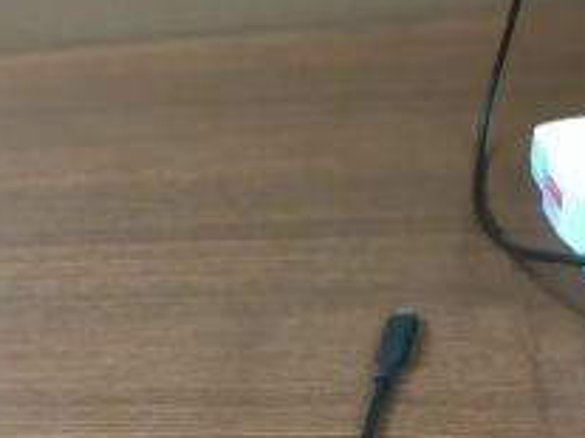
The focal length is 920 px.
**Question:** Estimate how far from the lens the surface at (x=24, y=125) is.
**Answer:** 52.8 cm.

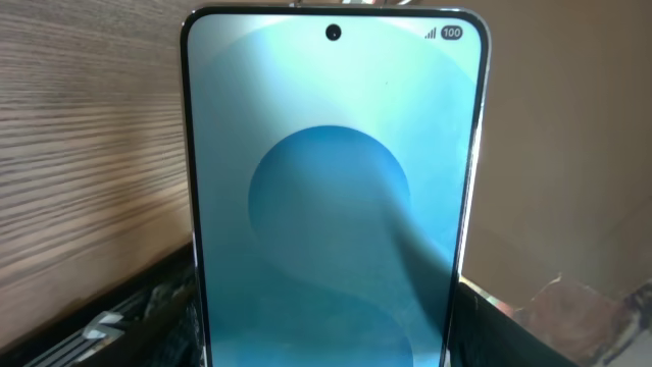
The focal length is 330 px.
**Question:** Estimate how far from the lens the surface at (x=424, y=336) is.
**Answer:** 8.9 cm.

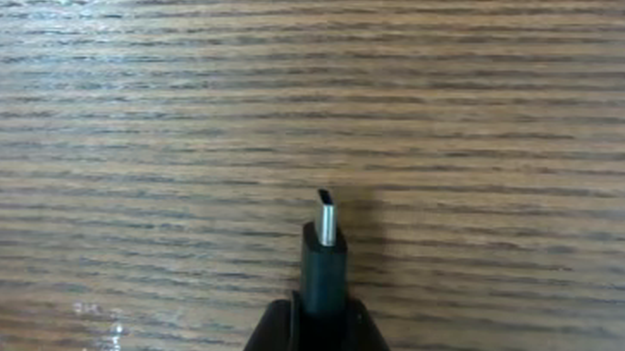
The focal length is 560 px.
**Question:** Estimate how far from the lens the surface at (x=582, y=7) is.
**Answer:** 8.1 cm.

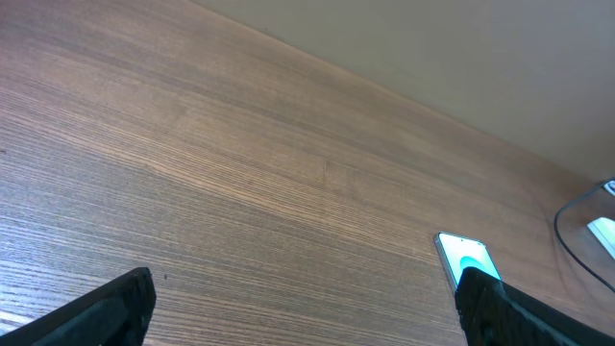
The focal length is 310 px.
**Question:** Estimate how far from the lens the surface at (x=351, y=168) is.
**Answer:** 37.6 cm.

